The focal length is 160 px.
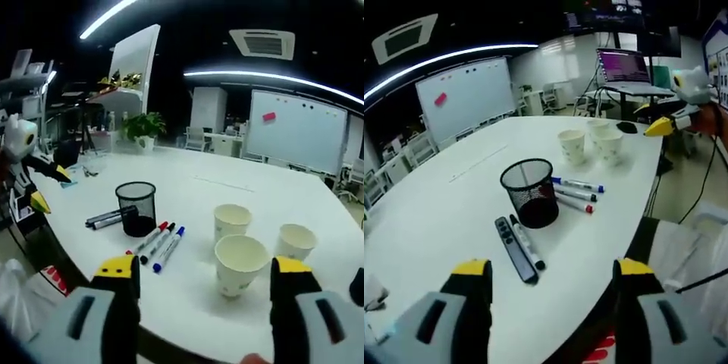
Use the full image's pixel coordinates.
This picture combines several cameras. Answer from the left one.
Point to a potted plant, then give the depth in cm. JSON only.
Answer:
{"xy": [143, 125], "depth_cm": 107.2}

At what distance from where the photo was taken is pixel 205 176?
0.736 meters

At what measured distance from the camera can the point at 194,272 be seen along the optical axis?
0.245 meters

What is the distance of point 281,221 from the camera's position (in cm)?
38.5

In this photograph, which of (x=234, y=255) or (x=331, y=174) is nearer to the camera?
(x=234, y=255)

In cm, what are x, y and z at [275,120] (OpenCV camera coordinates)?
(76.7, -53.4, 111.5)

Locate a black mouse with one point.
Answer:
(361, 285)

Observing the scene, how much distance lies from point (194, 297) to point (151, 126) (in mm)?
1096

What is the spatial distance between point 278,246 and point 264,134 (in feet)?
4.098

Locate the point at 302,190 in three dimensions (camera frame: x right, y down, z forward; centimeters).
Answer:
(57.5, 4.3, 60.7)

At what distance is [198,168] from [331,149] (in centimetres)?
115.3

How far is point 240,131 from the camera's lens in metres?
5.276

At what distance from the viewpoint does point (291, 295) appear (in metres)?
0.049

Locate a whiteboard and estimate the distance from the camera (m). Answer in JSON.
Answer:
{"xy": [297, 131], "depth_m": 1.026}

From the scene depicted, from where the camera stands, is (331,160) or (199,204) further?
(331,160)

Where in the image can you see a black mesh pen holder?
[138,208]

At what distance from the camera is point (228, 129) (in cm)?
549.9

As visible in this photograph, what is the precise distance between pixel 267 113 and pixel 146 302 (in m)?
1.447

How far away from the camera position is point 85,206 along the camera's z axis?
433 mm

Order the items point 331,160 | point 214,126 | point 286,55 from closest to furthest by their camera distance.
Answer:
point 331,160 < point 286,55 < point 214,126

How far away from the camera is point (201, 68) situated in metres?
3.372
